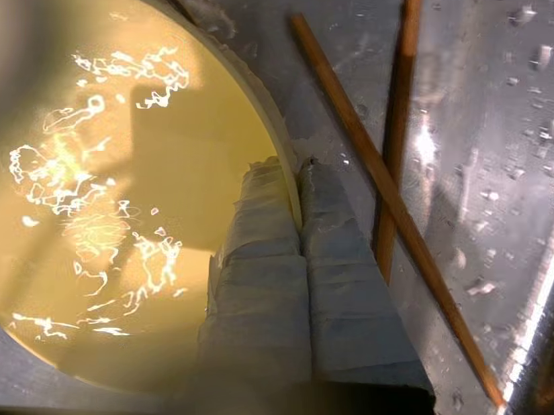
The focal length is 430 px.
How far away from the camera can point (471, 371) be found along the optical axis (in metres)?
0.246

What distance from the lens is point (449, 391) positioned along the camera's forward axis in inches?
9.83

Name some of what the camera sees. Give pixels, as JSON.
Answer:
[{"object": "brown chopsticks", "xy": [389, 180]}, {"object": "yellow-green bowl", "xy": [86, 180]}]

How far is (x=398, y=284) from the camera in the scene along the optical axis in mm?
228

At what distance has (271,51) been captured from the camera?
18.5cm

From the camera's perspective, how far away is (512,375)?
0.811 ft

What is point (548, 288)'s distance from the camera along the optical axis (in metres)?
0.229
